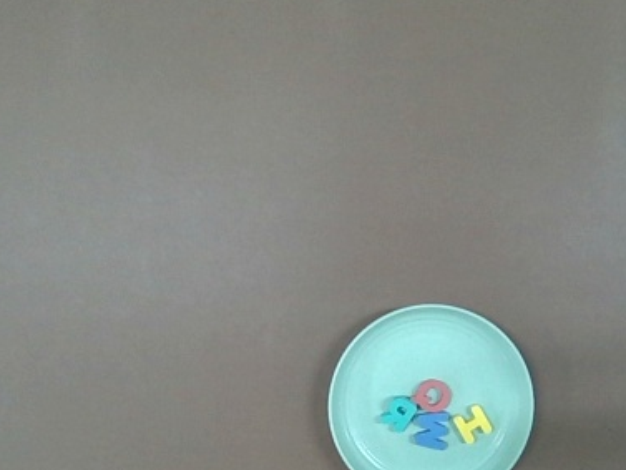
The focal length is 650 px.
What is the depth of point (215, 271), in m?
0.640
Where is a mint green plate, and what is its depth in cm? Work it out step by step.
Position in the image: (419, 342)
Edges: (329, 406), (532, 406)
Apparent size = 532 - 329 = 203 px
Actual size ≈ 19.7 cm
Distance = focal length × actual size / apparent size = 650 × 19.7 / 203 = 63.1 cm
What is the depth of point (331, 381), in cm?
64.8
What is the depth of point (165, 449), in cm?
65.2
